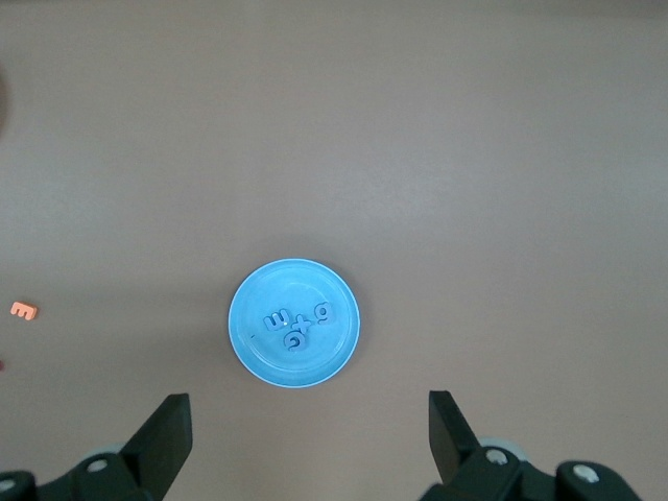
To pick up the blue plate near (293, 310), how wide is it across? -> 19.7cm
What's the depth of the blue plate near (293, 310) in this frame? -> 62.9cm
